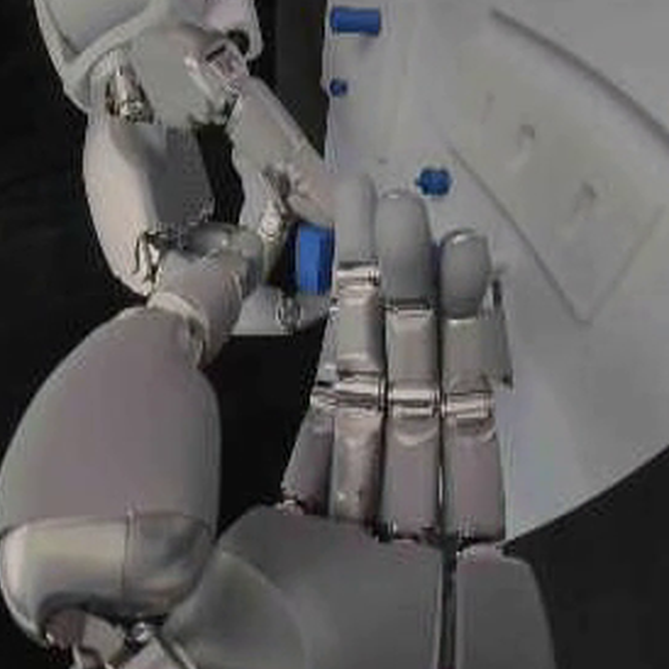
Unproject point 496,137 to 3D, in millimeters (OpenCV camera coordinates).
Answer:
(82, -74, 143)

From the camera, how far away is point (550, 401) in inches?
5.54

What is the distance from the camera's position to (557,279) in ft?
0.405

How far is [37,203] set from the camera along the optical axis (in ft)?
3.273

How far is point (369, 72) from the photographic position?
0.230 meters

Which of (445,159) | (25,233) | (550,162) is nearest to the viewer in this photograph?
(550,162)

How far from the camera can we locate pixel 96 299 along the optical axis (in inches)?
32.91

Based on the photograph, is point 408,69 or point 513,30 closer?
point 513,30

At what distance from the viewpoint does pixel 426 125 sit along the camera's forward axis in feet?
0.641

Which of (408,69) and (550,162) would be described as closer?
(550,162)

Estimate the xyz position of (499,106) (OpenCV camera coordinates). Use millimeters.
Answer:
(82, -85, 136)

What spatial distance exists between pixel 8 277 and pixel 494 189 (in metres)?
1.414

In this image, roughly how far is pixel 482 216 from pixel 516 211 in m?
0.029

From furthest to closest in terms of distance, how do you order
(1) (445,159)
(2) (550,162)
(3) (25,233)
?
(3) (25,233) → (1) (445,159) → (2) (550,162)

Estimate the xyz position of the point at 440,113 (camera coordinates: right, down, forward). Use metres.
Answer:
(0.067, -0.103, 0.178)

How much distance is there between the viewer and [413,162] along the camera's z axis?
0.718ft

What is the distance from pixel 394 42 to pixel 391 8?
0.068 feet

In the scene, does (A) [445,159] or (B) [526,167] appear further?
(A) [445,159]

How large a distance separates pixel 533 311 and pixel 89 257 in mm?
1222

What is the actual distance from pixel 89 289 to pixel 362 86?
1006 millimetres

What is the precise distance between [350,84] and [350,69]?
1.0 cm

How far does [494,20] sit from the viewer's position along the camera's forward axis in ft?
0.415

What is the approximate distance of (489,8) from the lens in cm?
11.9
